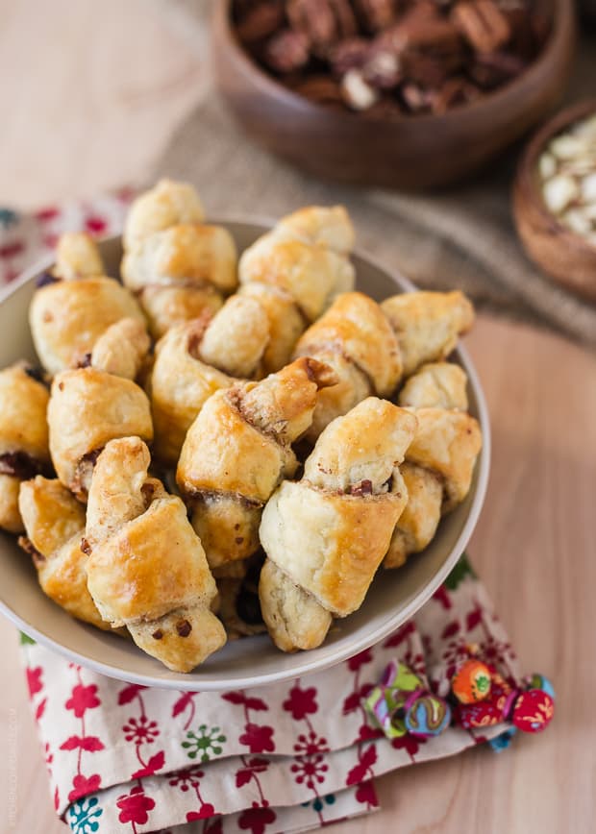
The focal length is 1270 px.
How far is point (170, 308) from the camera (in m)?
0.349
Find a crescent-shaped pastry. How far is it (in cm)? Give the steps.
Pixel: (334, 524)
Edge pixels: (280, 647), (385, 401)
Span in the image = √((385 − 280)² + (647 − 401)²) = 267 px
True span ≈ 6.3 cm
Distance from the camera = focal length × true span ÷ span in the image = 1270 × 6.3 ÷ 267 = 30.0 cm
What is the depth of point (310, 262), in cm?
34.8
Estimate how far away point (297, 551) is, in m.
0.296
